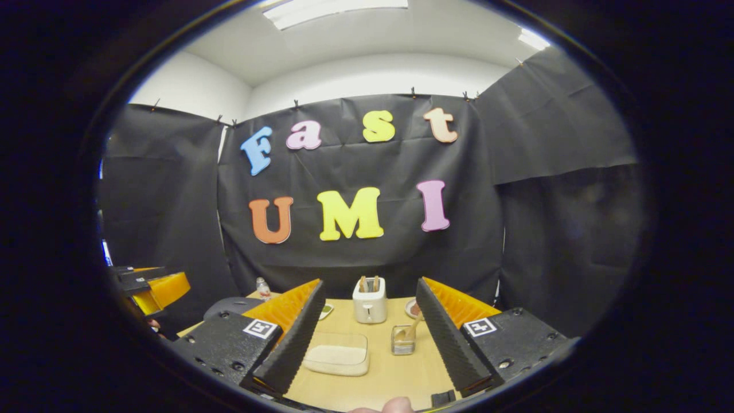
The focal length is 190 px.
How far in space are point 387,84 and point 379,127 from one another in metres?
0.758

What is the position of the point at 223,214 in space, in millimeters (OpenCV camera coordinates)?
(-998, 34, 982)

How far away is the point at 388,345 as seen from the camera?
473 mm

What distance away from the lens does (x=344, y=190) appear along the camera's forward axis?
41.85 inches

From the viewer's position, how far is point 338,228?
1.047m

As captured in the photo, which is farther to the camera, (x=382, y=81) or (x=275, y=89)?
(x=275, y=89)

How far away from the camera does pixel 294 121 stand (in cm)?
106.6

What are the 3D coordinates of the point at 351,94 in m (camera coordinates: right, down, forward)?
(-0.126, -0.943, 1.093)

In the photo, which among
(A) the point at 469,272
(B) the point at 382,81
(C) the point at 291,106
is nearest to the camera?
(A) the point at 469,272

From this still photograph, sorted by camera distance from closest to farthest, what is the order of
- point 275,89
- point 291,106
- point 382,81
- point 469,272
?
point 469,272 < point 291,106 < point 382,81 < point 275,89

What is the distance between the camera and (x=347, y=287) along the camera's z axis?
1.003 metres

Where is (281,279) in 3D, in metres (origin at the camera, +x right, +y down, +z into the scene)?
(-0.551, 0.503, 1.007)

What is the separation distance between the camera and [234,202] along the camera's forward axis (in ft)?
3.329

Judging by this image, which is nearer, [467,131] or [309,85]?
[467,131]

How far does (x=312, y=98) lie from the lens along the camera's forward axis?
108.5 centimetres

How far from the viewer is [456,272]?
0.975 metres

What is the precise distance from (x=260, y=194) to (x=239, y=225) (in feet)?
0.921

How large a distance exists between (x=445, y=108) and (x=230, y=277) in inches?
77.13

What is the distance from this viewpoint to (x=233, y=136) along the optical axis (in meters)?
1.022

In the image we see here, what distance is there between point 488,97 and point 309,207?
1.451m

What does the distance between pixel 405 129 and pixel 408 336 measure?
1.201m

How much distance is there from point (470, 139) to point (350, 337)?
138.8cm

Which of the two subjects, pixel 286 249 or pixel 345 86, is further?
pixel 345 86
